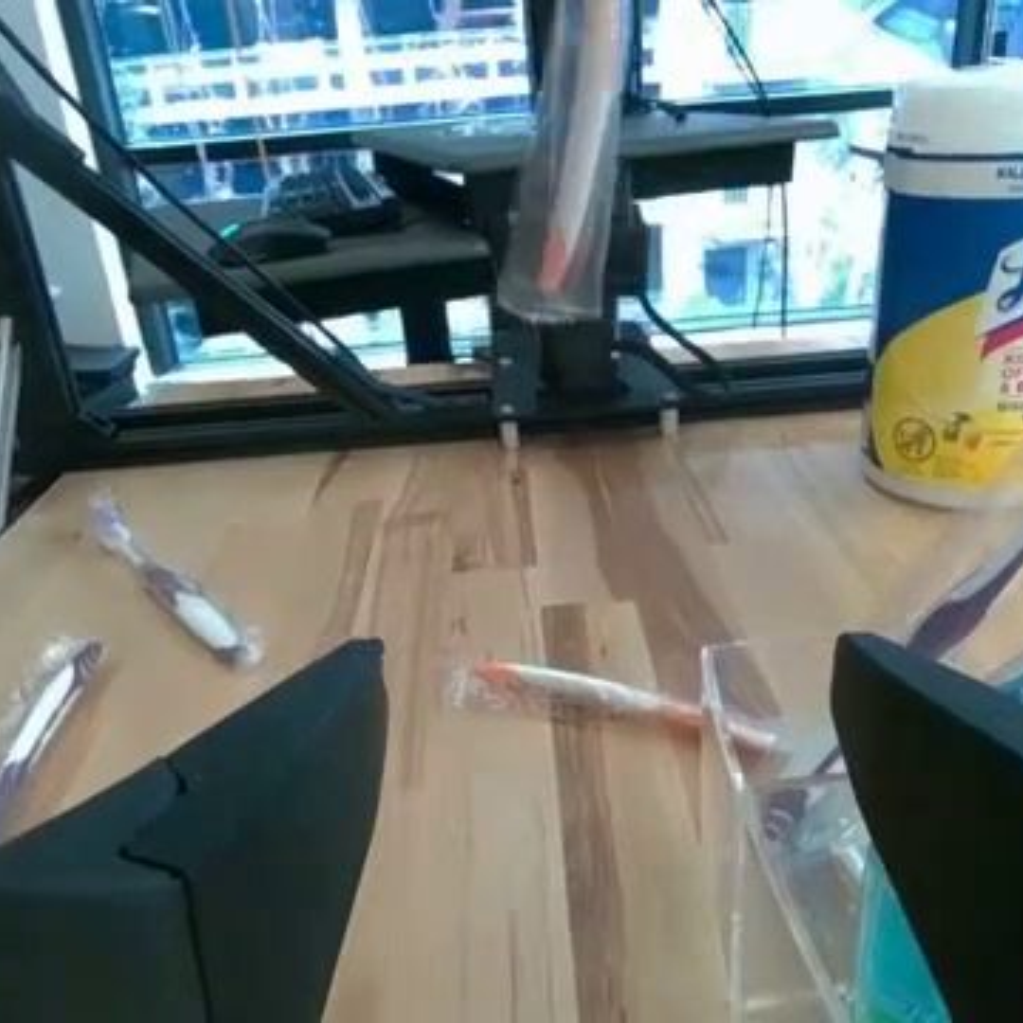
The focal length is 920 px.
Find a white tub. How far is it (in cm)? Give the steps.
Location: (998, 279)
Endpoints: (982, 508), (1013, 63)
Size in pixels = sqrt((1013 - 982)**2 + (508 - 63)**2) = 446 px
True size ~ 21.3 cm
Depth = focal length * true size / size in pixels = 920 * 21.3 / 446 = 43.9 cm
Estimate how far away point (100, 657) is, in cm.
42.0
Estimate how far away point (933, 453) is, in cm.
48.2
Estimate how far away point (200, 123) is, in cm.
336.8
